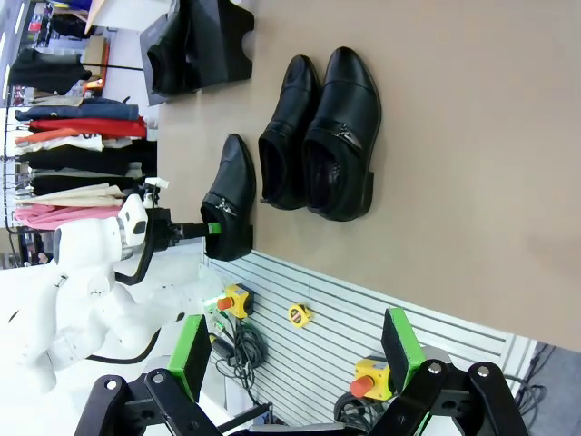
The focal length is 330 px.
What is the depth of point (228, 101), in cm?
73.6
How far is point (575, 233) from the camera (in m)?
0.288
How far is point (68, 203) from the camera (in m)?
1.544
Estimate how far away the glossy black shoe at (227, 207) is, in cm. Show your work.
Physical size ≈ 27.2 cm
Opposite edges: (225, 260), (231, 134)
Size in the image = √((231 - 225)² + (260 - 134)²) = 126 px
Distance from the camera = focal length × physical size / size in the image = 330 × 27.2 / 126 = 71.2 cm
